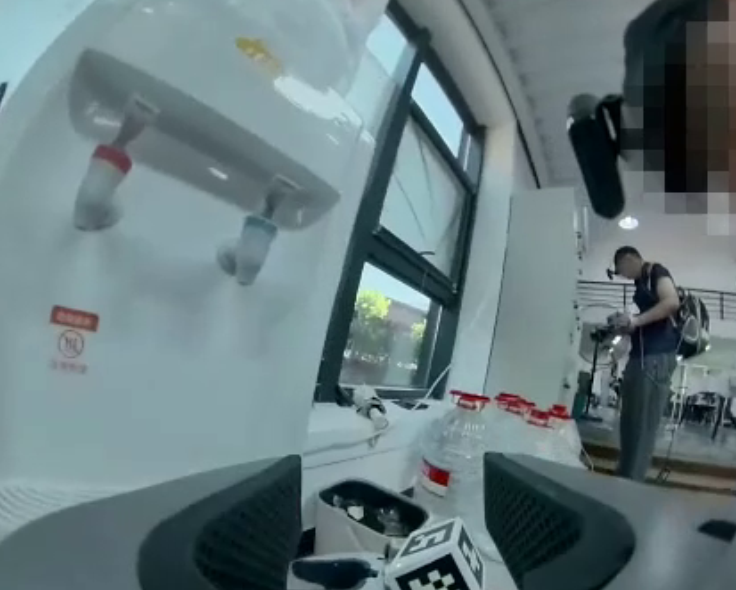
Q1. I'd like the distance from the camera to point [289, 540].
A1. About 69 mm.

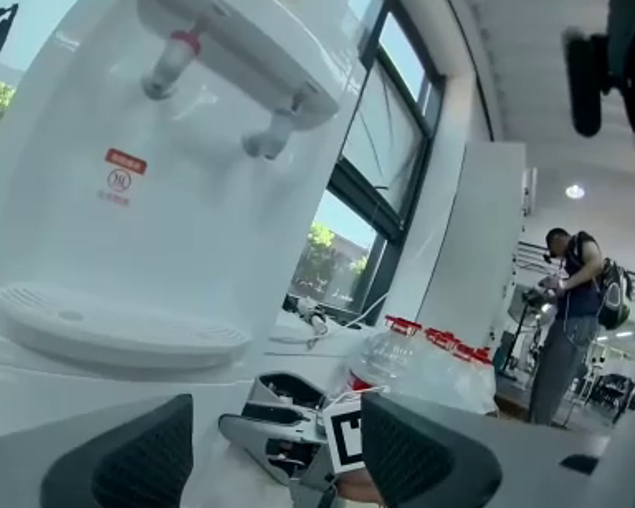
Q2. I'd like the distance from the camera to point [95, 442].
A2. About 36 mm.

